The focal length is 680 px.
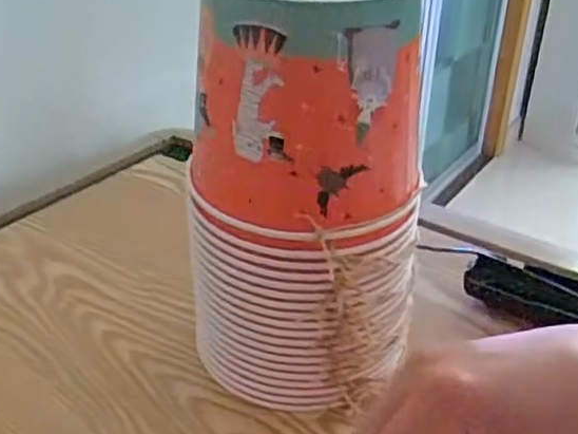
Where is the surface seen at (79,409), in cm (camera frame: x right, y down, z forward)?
(-15.1, 13.8, 48.9)

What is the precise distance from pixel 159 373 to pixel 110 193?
282mm

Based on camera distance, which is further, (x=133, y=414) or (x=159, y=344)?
(x=159, y=344)

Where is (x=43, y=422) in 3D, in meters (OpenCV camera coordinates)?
(-0.173, 0.145, 0.478)

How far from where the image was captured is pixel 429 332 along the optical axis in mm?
568

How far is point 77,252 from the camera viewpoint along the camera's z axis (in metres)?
0.649

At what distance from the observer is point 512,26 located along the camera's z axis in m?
2.383

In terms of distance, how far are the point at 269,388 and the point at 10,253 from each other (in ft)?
1.015

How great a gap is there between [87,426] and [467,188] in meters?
2.147

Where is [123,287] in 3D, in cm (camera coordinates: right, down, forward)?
(-14.7, 6.3, 60.6)

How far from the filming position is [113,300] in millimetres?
590

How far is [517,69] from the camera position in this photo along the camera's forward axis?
8.254 feet

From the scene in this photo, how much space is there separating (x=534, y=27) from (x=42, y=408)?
7.783ft

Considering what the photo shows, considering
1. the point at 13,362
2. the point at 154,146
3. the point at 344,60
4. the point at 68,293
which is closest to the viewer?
the point at 344,60

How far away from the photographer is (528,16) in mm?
2424

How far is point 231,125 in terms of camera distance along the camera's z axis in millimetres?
401

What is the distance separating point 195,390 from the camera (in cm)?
49.7

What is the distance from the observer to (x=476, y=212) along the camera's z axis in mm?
2483

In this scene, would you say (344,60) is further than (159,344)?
No

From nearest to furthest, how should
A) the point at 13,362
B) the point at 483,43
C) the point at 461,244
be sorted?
the point at 13,362 → the point at 461,244 → the point at 483,43

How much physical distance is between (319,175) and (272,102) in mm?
51

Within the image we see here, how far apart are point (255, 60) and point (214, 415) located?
251 mm
